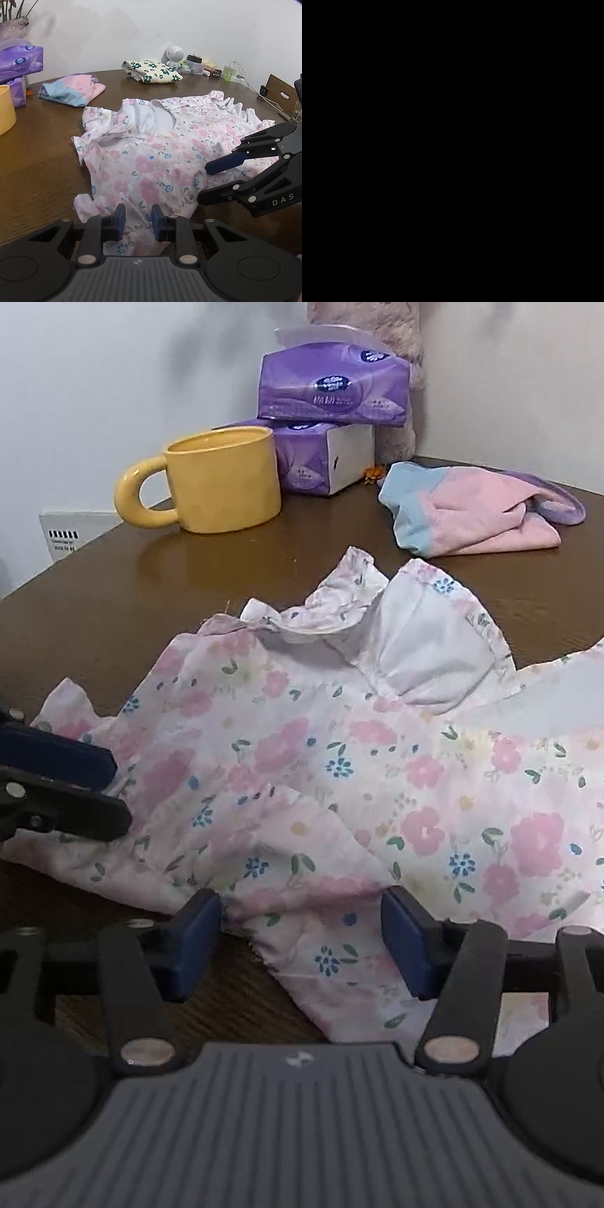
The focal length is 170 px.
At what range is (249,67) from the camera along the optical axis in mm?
1239

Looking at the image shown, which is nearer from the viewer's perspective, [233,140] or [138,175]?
[138,175]

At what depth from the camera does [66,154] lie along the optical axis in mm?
219

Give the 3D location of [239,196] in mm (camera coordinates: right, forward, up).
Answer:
(83, 141, -40)

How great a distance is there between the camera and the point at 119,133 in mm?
237

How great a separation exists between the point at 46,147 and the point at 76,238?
0.619ft

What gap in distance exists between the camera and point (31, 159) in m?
0.20

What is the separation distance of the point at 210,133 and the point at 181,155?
0.11 metres

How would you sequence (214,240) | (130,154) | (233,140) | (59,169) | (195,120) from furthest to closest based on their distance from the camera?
(195,120)
(233,140)
(130,154)
(59,169)
(214,240)

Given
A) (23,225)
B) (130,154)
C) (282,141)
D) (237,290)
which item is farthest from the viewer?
(130,154)

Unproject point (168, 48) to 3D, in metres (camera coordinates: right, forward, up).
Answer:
(0.089, 0.723, 0.494)

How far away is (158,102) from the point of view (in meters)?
0.37

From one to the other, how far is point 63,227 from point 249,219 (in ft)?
0.68

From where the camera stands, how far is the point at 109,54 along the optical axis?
60.3 centimetres

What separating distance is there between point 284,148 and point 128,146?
0.653 ft

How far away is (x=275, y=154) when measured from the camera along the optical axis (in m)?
0.17

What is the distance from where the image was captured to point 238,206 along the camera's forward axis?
7.70 inches

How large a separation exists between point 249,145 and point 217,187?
3.09 inches

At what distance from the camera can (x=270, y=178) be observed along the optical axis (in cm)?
13.1

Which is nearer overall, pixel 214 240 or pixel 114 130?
pixel 214 240

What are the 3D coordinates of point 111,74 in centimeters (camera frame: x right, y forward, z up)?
(-13.4, 56.5, 27.5)

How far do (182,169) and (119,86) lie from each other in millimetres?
356

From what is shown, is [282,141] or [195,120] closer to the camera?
[282,141]
